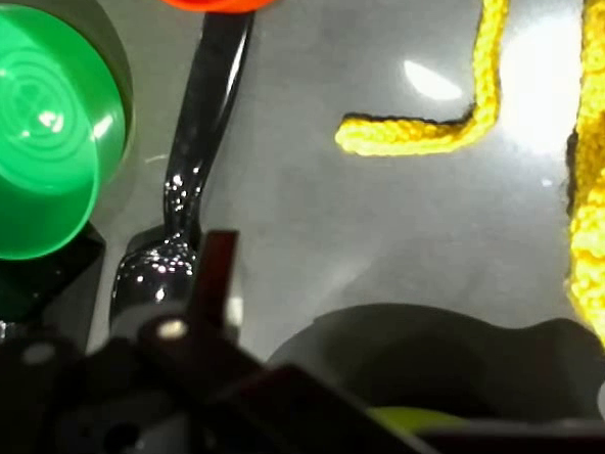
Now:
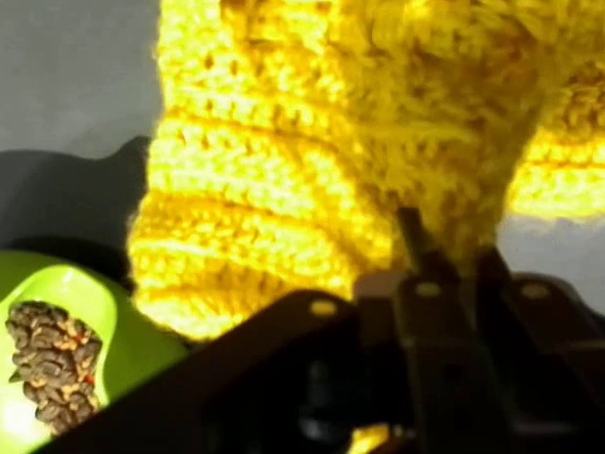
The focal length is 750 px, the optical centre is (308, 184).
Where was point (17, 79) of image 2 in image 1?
[448, 248]
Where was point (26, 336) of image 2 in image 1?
out of view
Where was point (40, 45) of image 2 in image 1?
[486, 226]
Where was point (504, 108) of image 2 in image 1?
out of view
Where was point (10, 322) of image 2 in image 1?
hidden
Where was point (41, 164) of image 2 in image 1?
[443, 321]
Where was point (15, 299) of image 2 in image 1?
out of view
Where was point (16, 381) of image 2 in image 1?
out of view
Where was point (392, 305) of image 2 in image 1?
on the gripper
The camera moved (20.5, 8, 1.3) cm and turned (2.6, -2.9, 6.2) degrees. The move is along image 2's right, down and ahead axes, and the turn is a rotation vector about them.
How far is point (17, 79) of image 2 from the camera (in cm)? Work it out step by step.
In image 1: (448, 248)
Lens distortion: small
Corrected for the turn = (448, 248) rotated by (-2.6, 2.9, -6.2) degrees = (496, 265)
Disparity in x = 496 - 17 = 479 px
Pixels from centre = 496 - 308 = 188 px
Depth = (focal length * move right - pixels from centre * move ahead) / disparity = (750 * 20.5 - 188 * 1.3) / 479 = (15375 - 244.4) / 479 = 15130.6 / 479 = 31.6 cm
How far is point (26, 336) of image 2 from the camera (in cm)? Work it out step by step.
In image 1: out of view, so can't triangulate
Depth ≈ 35.0 cm
